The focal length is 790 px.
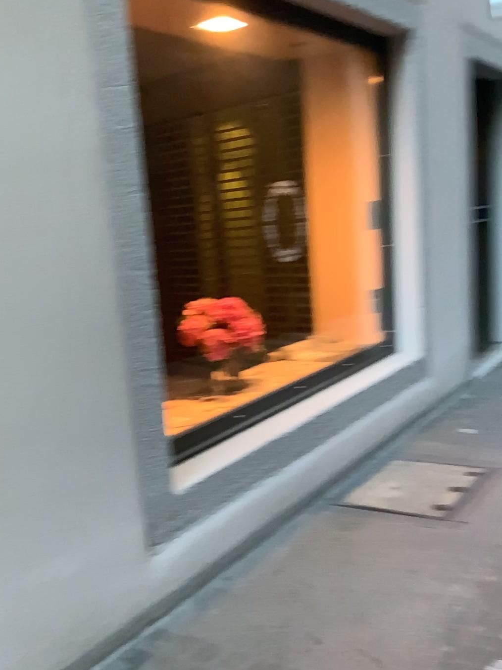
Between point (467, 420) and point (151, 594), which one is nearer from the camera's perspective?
point (151, 594)

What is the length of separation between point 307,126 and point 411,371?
148cm

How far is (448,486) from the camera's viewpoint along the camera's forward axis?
11.1 ft

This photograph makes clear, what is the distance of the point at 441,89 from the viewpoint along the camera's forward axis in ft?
14.8

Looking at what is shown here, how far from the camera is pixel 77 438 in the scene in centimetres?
212

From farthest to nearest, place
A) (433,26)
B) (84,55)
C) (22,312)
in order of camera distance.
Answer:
(433,26) → (84,55) → (22,312)

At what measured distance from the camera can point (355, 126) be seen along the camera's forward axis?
4455 mm

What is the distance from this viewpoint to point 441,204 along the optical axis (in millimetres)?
4647

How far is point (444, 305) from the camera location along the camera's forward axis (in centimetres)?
485

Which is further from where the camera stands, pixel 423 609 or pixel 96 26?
pixel 423 609

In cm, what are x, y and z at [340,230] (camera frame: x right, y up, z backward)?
(51, 59, -453)

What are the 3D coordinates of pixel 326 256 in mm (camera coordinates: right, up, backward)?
(431, 447, -4598)

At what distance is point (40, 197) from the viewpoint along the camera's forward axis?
6.54 feet

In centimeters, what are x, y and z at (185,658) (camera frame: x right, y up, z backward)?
(-18, -91, -218)

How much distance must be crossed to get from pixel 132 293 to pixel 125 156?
15.4 inches

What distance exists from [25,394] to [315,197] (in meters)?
2.91

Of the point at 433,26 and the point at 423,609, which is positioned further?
the point at 433,26

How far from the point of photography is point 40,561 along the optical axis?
2.00 m

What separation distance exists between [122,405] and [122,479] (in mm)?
216

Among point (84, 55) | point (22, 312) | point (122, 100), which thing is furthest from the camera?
point (122, 100)

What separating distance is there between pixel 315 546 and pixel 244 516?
0.29 metres

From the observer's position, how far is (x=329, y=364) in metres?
3.86

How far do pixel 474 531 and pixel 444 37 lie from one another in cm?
286
